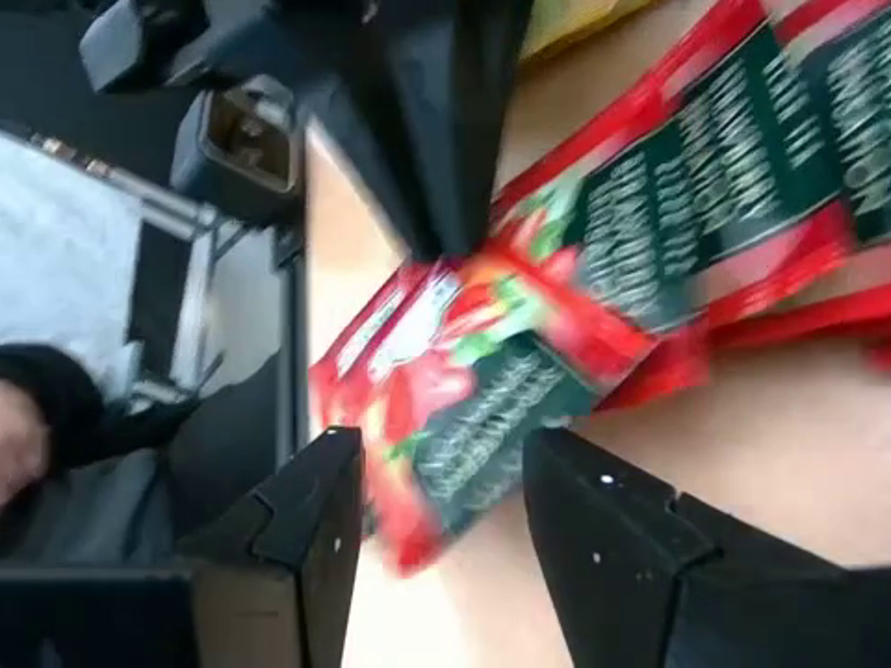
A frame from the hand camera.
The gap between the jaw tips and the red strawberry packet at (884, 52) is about 93 mm.
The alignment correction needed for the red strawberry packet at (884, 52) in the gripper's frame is 67 mm to the right and 64 mm up.
